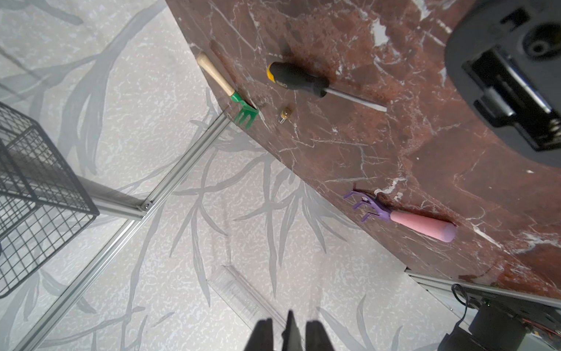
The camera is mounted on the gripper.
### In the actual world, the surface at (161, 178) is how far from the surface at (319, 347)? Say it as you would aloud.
Thirty-two inches

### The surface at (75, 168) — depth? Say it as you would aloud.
Twenty-one inches

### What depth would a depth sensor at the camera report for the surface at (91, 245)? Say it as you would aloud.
Twenty-eight inches

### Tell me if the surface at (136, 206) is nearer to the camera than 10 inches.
Nope

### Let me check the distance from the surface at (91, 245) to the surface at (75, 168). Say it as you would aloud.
Eleven inches

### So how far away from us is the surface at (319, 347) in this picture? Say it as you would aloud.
Three inches

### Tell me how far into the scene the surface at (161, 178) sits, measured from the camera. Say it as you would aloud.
Thirty-one inches

